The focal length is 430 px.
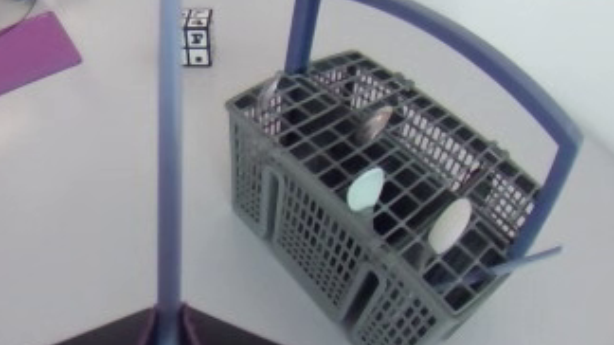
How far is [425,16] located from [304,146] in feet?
0.39

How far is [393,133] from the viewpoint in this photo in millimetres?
307

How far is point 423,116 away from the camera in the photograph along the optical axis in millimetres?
339

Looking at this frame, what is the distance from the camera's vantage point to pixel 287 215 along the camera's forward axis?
0.32m

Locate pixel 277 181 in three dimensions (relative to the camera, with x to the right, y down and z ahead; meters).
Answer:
(-0.022, 0.006, 0.317)

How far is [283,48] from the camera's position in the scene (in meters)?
0.61

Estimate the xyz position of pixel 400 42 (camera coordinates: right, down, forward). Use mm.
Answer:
(160, -205, 666)

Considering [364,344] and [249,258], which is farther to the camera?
[249,258]

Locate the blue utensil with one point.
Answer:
(165, 110)

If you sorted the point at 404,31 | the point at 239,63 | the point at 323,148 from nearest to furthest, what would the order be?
the point at 323,148 → the point at 239,63 → the point at 404,31

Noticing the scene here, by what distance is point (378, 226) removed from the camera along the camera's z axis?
0.26 meters

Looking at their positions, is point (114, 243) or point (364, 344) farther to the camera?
point (114, 243)

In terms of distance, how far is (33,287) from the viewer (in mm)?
303

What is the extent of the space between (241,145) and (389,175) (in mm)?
119

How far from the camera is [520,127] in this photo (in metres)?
0.55

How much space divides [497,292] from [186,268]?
28.7 cm

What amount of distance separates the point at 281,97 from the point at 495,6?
20.46 inches

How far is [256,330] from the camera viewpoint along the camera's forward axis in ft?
1.03
